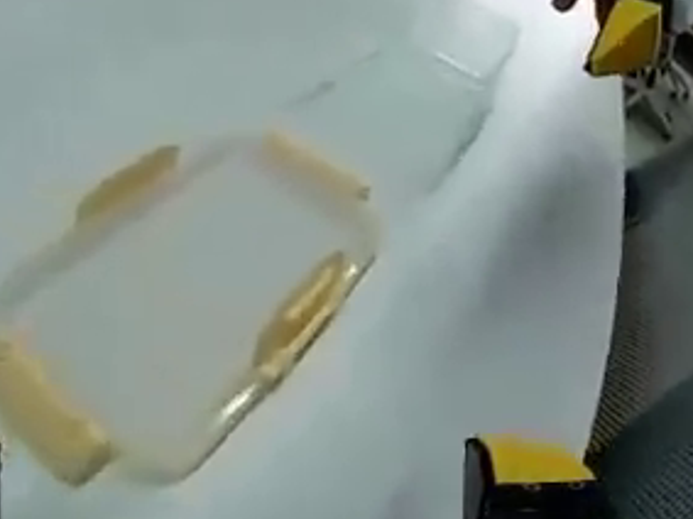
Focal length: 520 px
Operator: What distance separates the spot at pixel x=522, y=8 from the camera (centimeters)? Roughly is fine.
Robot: 69 centimeters
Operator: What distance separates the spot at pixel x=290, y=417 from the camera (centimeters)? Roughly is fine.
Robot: 19 centimeters
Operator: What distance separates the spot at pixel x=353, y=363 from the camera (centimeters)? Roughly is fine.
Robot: 22 centimeters
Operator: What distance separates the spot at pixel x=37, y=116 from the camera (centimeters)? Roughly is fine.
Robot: 26 centimeters
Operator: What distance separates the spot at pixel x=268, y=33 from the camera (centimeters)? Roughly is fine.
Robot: 40 centimeters
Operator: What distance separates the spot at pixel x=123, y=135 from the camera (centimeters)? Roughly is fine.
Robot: 27 centimeters
